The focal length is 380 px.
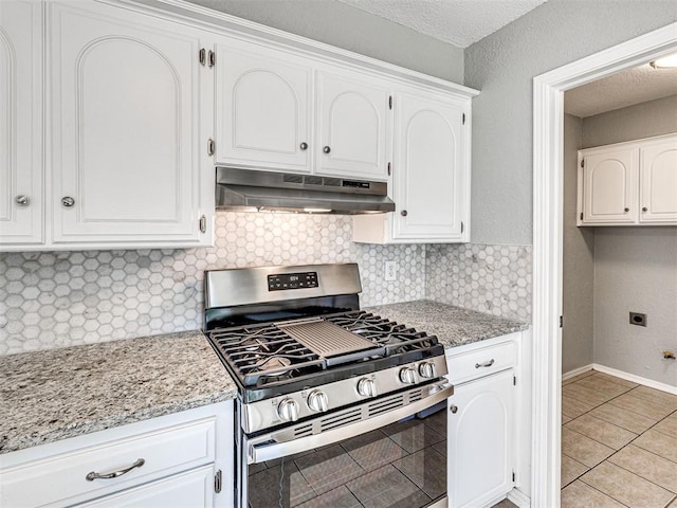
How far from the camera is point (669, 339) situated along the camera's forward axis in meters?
3.27

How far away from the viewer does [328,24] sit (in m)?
1.90

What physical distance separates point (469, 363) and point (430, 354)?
1.11ft

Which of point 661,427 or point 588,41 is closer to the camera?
point 588,41

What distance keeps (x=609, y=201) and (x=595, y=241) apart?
53cm

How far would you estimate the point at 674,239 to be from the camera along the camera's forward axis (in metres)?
3.24

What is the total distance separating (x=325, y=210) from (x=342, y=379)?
0.80 m

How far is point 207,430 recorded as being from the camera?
109 centimetres

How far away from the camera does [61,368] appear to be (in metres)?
1.23

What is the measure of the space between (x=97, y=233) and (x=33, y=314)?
0.47 metres

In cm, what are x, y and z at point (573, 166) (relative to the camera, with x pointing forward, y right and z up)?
(369, 231, 86)

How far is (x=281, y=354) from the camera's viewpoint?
4.40 feet

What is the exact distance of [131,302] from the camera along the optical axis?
61.9 inches

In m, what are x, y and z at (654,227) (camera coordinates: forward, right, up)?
(3.33, 2.80, 0.24)

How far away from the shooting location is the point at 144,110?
1304mm

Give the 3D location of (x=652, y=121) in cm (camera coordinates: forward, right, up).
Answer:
(328, 274, 116)

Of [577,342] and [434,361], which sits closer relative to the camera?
[434,361]

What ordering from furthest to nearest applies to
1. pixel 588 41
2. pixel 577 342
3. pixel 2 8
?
pixel 577 342 → pixel 588 41 → pixel 2 8

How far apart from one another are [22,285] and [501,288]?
214 centimetres

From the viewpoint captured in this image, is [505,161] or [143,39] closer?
[143,39]

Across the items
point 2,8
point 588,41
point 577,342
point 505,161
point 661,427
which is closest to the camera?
point 2,8

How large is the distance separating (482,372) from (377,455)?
70cm

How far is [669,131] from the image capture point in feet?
10.4
